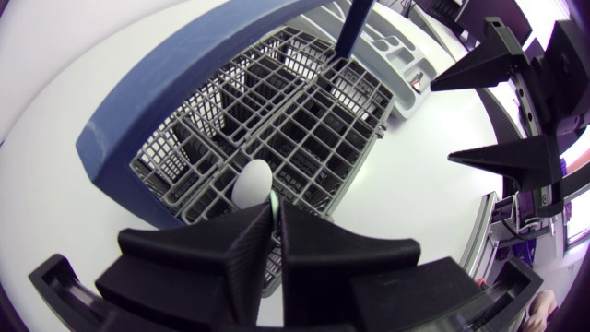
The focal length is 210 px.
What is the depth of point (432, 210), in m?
0.278
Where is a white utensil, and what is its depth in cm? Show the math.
Pixel: (251, 183)
Endpoints: (238, 177), (268, 193)
Apparent size = sqrt((268 - 238)^2 + (193 - 177)^2) = 34 px
Real size ≈ 1.9 cm
Depth = focal length * real size / apparent size = 210 * 1.9 / 34 = 11.7 cm
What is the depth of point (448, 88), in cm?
11.7
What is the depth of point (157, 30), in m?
0.350
